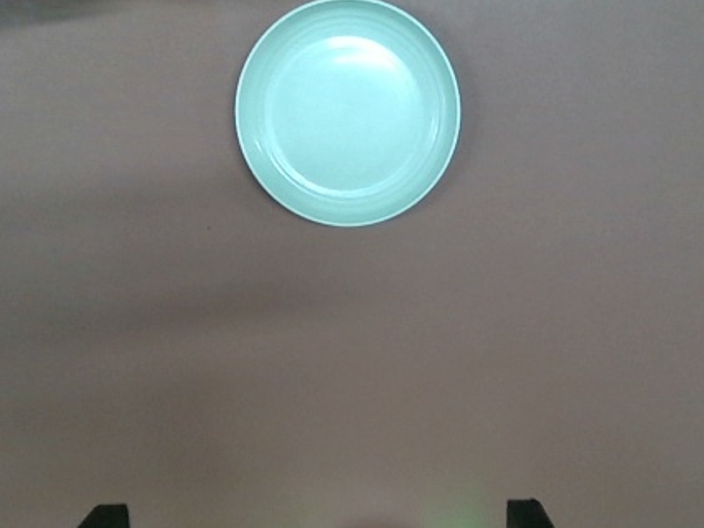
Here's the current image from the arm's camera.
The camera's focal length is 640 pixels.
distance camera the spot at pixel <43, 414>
67.8 cm
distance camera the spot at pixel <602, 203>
61.5 cm
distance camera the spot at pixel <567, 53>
57.5 cm
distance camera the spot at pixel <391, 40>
56.1 cm
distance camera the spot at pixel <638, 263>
63.4 cm
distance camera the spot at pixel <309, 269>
63.3 cm
